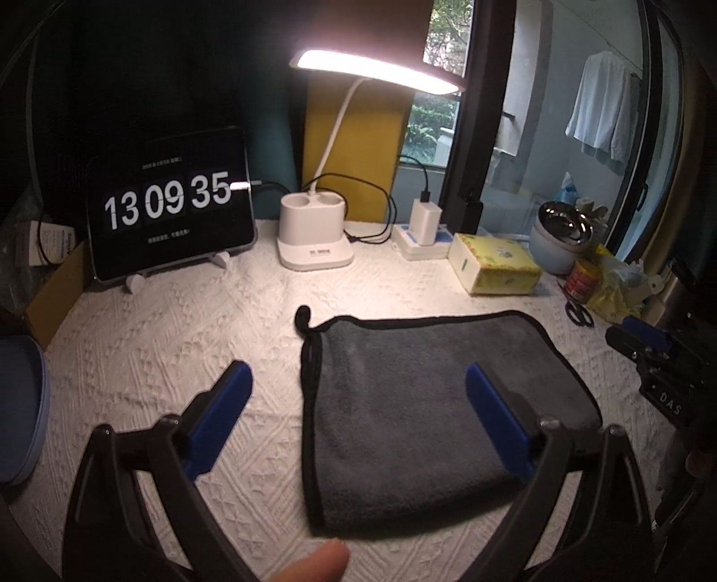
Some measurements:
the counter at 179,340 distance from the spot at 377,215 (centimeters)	33.5
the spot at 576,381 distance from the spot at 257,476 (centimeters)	32.9
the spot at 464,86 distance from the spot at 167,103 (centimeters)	38.0
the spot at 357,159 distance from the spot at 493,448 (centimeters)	37.0
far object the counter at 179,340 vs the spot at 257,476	counter at 179,340
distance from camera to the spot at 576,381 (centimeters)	22.3
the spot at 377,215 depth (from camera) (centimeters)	42.7
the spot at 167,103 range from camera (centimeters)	25.0
